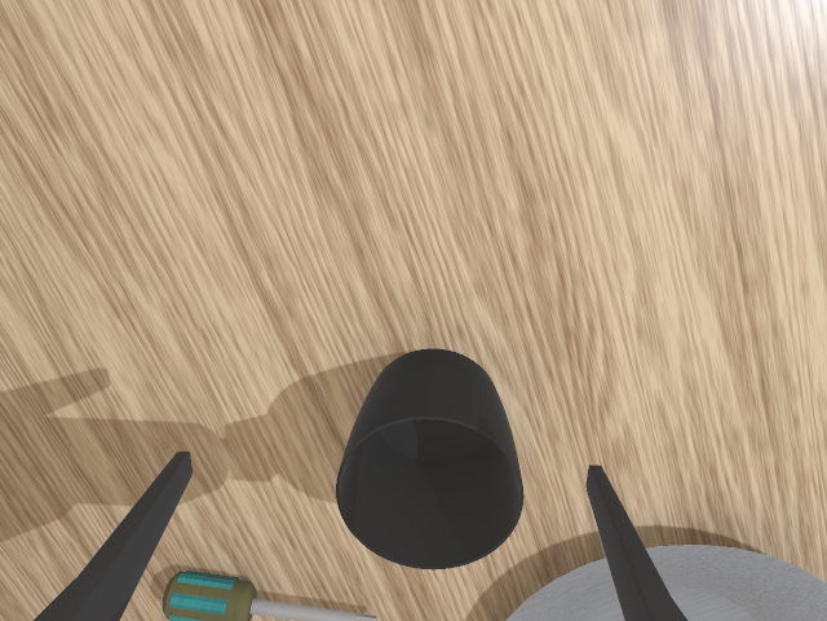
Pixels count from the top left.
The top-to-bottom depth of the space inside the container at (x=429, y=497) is 6 cm.
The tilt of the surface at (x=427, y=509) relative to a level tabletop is 86°.
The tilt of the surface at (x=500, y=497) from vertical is 3°.
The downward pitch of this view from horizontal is 67°.
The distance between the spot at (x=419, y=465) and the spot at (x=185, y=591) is 13 cm.
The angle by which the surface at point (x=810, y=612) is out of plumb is 68°.
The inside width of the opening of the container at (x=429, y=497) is 6 cm.
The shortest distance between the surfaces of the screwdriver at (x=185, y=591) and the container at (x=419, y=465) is 8 cm.
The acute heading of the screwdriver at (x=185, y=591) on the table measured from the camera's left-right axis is 7°.
